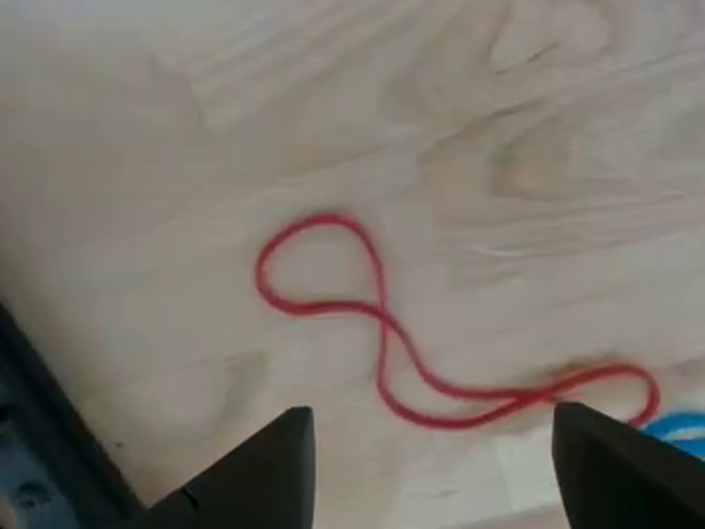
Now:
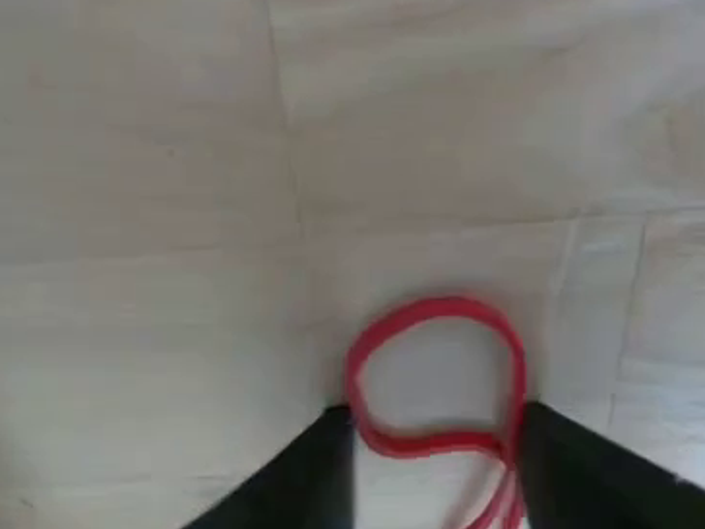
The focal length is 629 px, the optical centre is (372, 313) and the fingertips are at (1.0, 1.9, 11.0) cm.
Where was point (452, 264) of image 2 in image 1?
[312, 194]
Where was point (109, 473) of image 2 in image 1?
[171, 364]
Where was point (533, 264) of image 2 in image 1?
[359, 183]
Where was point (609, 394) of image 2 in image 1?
[437, 253]
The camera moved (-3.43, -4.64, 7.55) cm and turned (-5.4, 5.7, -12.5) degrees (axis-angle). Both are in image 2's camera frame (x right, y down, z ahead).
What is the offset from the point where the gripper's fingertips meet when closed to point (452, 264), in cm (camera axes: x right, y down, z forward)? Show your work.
In image 1: (312, 194)
Lens distortion: small
Without the rotation = (312, 194) rotated by (5.4, -5.7, 12.5) degrees = (281, 112)
Disparity in x = 281 − 452 = -171 px
Pixels from centre = 281 − 372 = -91 px
Depth = (focal length × move right − pixels from centre × move ahead) ÷ disparity = (629 × (-3.43) − (-91) × 7.55) ÷ (-171) = (-2157.47 − (-687.05)) ÷ (-171) = -1470.42 ÷ (-171) = 8.6 cm
Right of the camera = (x − centre x) × depth ÷ focal length = (452 − 372) × 8.6 ÷ 629 = 1.1 cm
Down from the camera = (y − centre y) × depth ÷ focal length = (264 − 313) × 8.6 ÷ 629 = -0.7 cm
From the fingertips = (right, down, depth) − fingertips = (1.1, -0.7, 8.6) − (1.0, 1.9, 11.0) = (0.1, -2.6, -2.4) cm
Between the fingers? no
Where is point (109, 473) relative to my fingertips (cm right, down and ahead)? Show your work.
In image 1: (171, 364)
Lens distortion: small
Without the rotation = (171, 364) rotated by (5.4, -5.7, 12.5) degrees = (100, 252)
Disparity in y = 252 − 473 = -221 px
Pixels from centre = 252 − 313 = -61 px
Depth = (focal length × move down − pixels from centre × move ahead) ÷ disparity = (629 × (-4.64) − (-61) × 7.55) ÷ (-221) = (-2918.56 − (-460.55)) ÷ (-221) = -2458.01 ÷ (-221) = 11.1 cm
Right of the camera = (x − centre x) × depth ÷ focal length = (109 − 372) × 11.1 ÷ 629 = -4.6 cm
Down from the camera = (y − centre y) × depth ÷ focal length = (473 − 313) × 11.1 ÷ 629 = 2.8 cm
From the fingertips = (right, down, depth) − fingertips = (-4.6, 2.8, 11.1) − (1.0, 1.9, 11.0) = (-5.6, 0.9, 0.1) cm
Between the fingers? no
